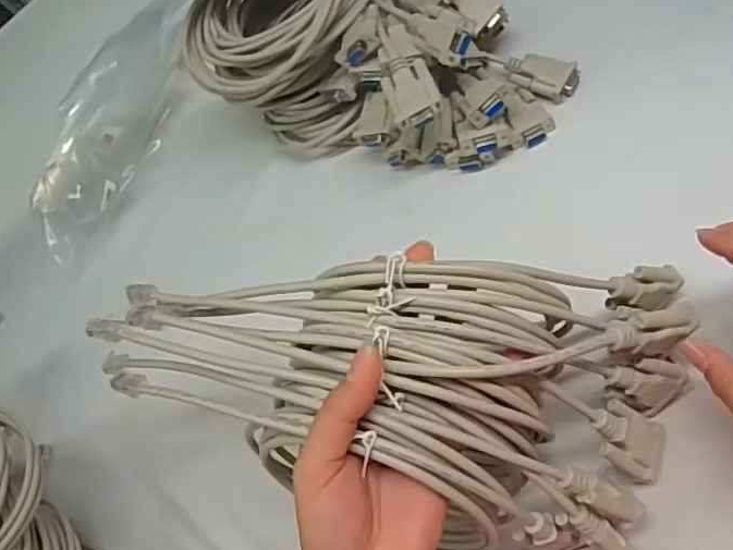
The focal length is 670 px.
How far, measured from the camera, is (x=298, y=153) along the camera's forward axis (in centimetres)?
54.2

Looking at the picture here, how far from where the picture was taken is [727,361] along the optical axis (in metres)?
0.280

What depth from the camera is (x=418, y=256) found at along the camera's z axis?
1.017 ft

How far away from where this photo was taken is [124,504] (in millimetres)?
495

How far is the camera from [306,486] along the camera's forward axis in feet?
0.900

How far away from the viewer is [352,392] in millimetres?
278
